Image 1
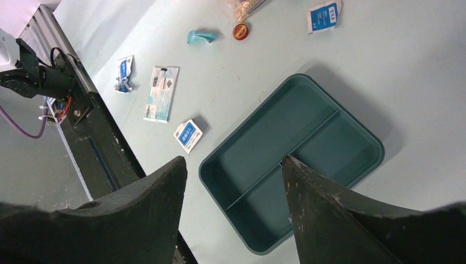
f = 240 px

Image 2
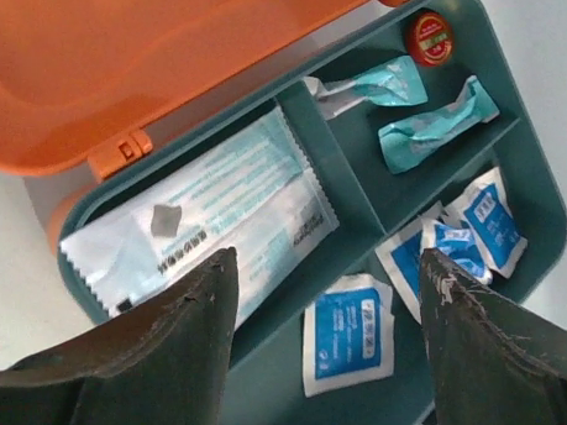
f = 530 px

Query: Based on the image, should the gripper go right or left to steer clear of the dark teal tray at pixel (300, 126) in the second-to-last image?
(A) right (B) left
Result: B
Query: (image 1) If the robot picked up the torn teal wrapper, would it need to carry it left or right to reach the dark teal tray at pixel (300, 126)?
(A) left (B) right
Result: B
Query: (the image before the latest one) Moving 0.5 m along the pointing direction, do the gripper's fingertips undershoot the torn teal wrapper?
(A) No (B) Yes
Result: A
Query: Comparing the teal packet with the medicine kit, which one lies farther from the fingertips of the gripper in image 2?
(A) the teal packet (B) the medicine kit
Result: B
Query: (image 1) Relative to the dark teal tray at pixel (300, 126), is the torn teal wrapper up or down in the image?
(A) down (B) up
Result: B
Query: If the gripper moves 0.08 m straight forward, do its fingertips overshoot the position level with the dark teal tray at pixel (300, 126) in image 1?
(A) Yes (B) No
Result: B
